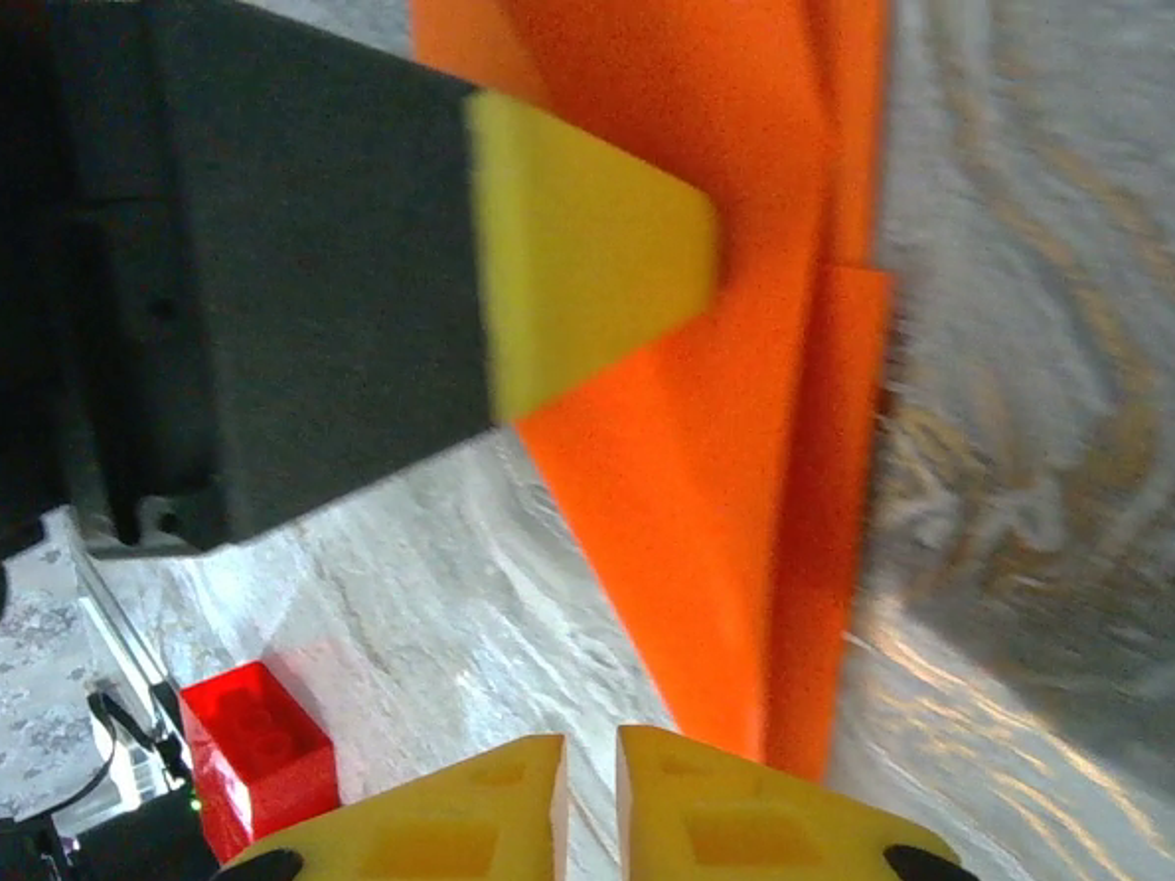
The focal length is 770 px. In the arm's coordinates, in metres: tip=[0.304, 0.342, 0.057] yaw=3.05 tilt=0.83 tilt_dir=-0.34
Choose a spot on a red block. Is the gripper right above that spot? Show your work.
Red block: at (263, 761)
Where the gripper would land: (773, 658)
Error right in the picture ≈ -0.188 m
Error up in the picture ≈ -0.104 m
Picture right, in the arm's axes = (cos(yaw), sin(yaw)) = (cos(3.05), sin(3.05)) = (-0.996, 0.091)
Picture up, in the arm's axes = (-sin(yaw), cos(yaw)) = (-0.091, -0.996)
Move = error right × picture right + error up × picture up = -0.188 × (-0.996, 0.091) + (-0.104) × (-0.091, -0.996) = (0.197, 0.086) m
New position = tip + move = (0.304, 0.342) + (0.197, 0.086) = (0.501, 0.428) m
Length of the move = √(0.197² + 0.086²) = 0.215 m
Lined up (within 0.02 m)? 0.215 ≥ 0.02, so no
